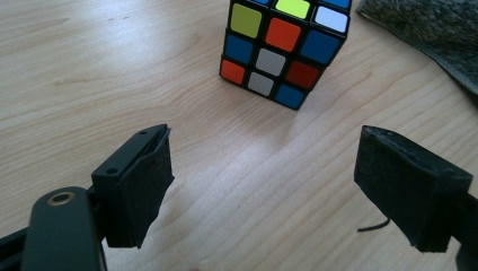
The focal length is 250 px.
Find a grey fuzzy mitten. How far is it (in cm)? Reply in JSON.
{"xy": [428, 34], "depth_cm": 18.7}
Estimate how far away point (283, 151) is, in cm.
13.9
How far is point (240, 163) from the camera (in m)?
0.133
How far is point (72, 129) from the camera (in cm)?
13.2
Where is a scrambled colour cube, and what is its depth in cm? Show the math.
Position in the image: (285, 47)
Endpoints: (224, 38), (334, 56)
Span in the image = √((334 - 224)² + (56 - 38)²) = 111 px
Actual span ≈ 5.7 cm
Distance from the camera = focal length × actual span / span in the image = 250 × 5.7 / 111 = 12.8 cm
